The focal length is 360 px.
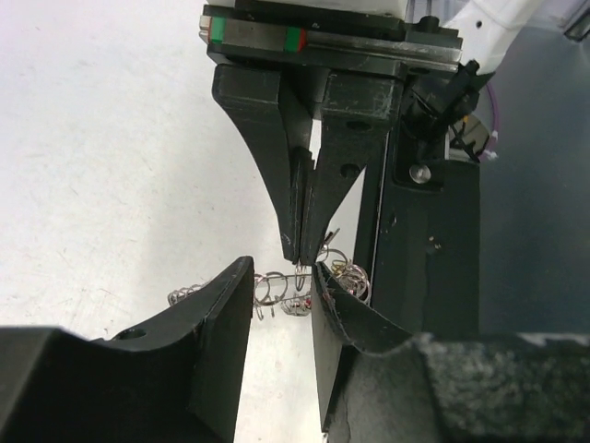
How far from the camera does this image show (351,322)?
0.084 metres

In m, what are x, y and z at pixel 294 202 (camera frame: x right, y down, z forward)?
(0.001, -0.011, 0.167)

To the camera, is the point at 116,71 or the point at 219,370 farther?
the point at 116,71

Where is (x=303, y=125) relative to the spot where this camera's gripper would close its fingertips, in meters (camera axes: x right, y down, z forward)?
(0.010, -0.060, 0.008)

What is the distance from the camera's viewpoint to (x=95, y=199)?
47.6 cm

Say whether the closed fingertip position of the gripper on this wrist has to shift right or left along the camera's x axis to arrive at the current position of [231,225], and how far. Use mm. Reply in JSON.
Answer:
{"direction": "left", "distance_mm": 74}

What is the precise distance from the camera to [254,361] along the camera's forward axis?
0.414 meters

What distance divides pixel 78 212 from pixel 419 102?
0.463 meters

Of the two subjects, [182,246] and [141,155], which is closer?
[182,246]

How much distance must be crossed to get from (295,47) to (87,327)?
1.414ft

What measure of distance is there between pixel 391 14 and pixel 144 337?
103mm

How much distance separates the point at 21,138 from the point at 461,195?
24.36 inches

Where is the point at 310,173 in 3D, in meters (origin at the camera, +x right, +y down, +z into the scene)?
(0.008, -0.023, 0.161)

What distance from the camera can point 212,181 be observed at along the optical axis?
1.616 feet

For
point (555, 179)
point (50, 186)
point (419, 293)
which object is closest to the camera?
point (419, 293)

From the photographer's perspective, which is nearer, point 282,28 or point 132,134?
point 282,28

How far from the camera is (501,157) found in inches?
20.71

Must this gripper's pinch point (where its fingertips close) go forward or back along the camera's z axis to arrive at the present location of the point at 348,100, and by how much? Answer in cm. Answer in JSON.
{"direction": "back", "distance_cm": 4.1}

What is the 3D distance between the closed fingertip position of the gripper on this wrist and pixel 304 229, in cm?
3.6

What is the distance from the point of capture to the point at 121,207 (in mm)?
474

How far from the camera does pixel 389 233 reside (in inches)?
18.81

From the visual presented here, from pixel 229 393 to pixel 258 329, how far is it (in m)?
0.338

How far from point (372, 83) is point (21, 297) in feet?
1.608

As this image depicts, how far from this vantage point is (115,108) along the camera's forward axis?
0.528 metres

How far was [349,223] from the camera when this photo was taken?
0.479m

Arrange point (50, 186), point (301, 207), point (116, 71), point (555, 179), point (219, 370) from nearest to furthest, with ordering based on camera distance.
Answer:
point (219, 370), point (301, 207), point (50, 186), point (555, 179), point (116, 71)

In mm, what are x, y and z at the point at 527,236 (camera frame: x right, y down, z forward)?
(316, 15, 483)
